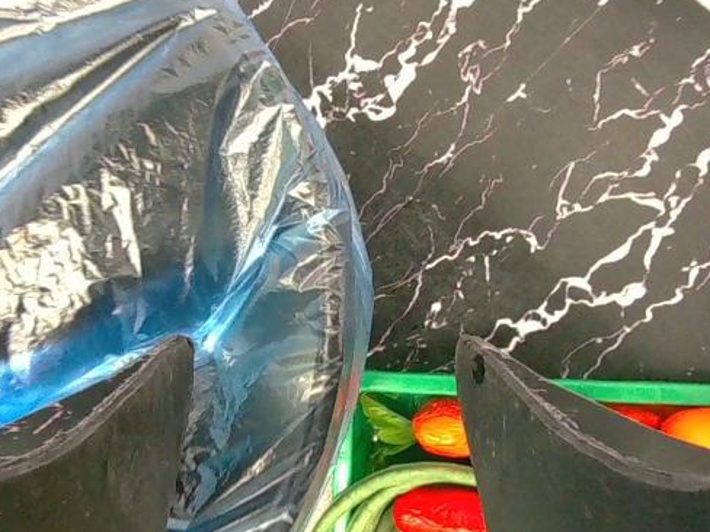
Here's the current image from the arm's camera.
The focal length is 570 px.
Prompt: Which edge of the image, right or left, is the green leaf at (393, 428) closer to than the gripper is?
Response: right

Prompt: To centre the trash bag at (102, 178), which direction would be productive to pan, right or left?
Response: left

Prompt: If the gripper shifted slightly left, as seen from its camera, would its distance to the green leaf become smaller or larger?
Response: larger

